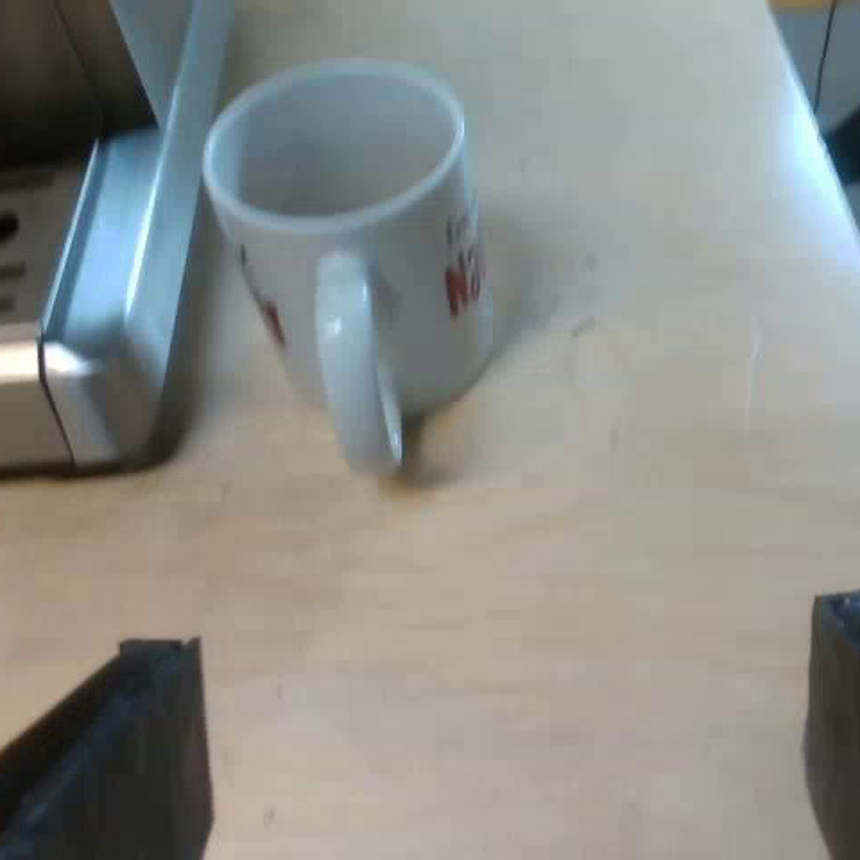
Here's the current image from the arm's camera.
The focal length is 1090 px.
Please check if the mug's width goes beyond 4 in. (yes/no) No
Range to the mug? 13 in.
the depth at the table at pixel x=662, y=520? Estimated at 14 in.
How long is the mug, measured along its longest visible side? It's 5 in long.
